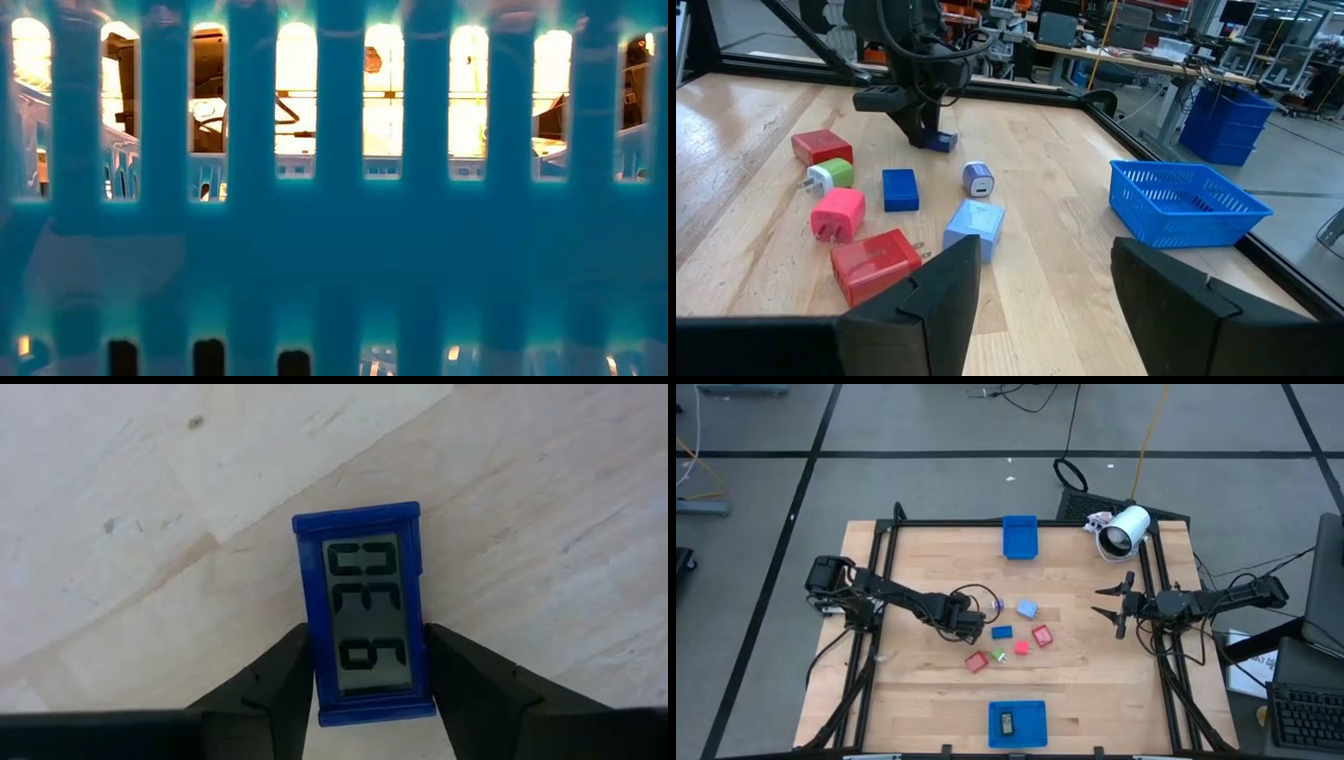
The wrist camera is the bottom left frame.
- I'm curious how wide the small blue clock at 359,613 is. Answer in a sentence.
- The breadth of the small blue clock at 359,613 is about 3.2 centimeters.
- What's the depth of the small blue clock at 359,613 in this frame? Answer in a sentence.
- Relative to the camera, the small blue clock at 359,613 sits at a depth of 9.6 centimeters.
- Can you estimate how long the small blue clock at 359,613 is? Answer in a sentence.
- Measured along its longest side, the small blue clock at 359,613 is about 6.0 centimeters.
